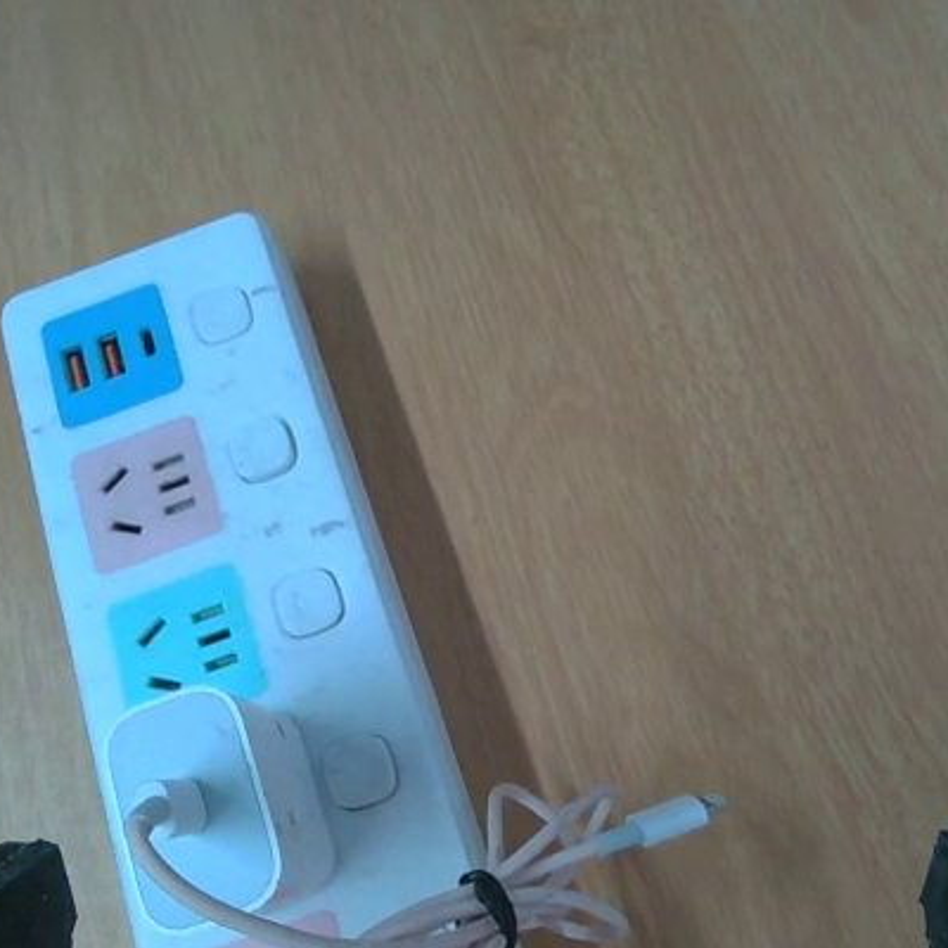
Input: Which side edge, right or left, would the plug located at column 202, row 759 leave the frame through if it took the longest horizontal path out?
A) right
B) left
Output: A
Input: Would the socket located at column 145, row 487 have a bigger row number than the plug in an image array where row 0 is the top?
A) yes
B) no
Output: B
